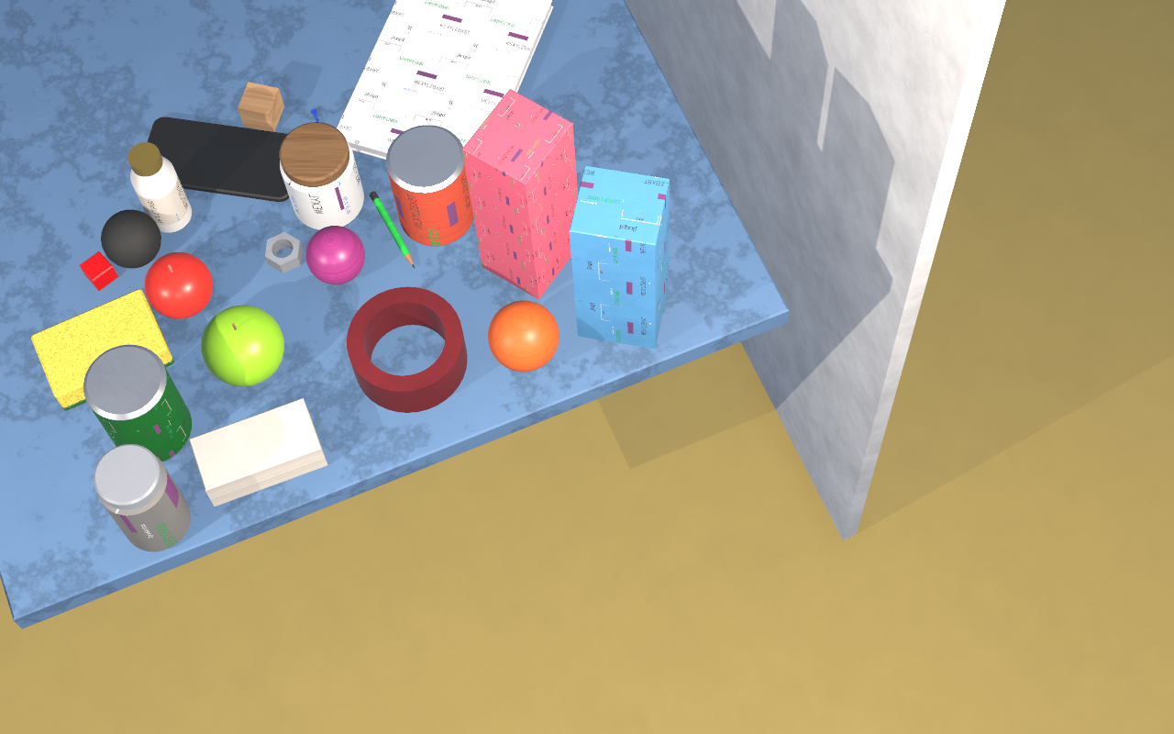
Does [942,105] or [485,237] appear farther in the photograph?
[485,237]

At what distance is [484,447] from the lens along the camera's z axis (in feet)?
8.436

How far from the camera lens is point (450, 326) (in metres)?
1.752

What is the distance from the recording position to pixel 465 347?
1776 mm

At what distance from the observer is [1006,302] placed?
8.661 feet

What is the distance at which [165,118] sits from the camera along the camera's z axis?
6.257 feet

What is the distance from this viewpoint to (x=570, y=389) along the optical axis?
5.820 feet

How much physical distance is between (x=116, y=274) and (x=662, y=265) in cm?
53.9

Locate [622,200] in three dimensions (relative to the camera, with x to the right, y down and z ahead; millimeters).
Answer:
(30, -143, 1624)

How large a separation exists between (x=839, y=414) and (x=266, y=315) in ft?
2.624

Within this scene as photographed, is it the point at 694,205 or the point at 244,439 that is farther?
the point at 694,205

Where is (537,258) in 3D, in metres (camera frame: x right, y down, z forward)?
(-0.045, -0.101, 1.749)

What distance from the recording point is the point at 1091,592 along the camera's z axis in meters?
2.457

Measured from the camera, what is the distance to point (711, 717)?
240.3cm

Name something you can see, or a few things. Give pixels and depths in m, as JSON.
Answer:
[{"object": "cube", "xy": [98, 271], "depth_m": 1.817}, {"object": "can", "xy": [138, 400], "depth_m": 1.662}]

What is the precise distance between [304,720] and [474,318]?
0.827 m

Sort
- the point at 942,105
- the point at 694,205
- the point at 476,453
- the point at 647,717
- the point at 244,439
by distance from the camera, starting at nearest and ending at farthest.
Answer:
the point at 942,105 < the point at 244,439 < the point at 694,205 < the point at 647,717 < the point at 476,453

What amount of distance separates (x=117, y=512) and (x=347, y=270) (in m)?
0.324
